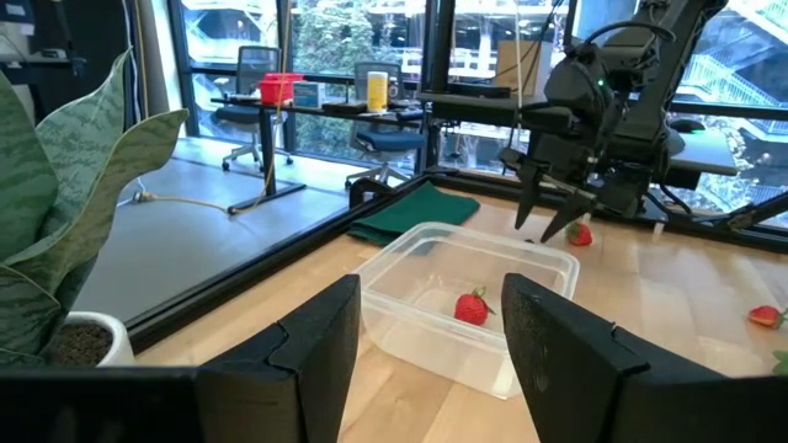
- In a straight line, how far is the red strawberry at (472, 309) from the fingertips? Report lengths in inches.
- 11.1in
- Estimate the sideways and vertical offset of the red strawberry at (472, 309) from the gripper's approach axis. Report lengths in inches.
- 2.4in to the right and 5.9in down
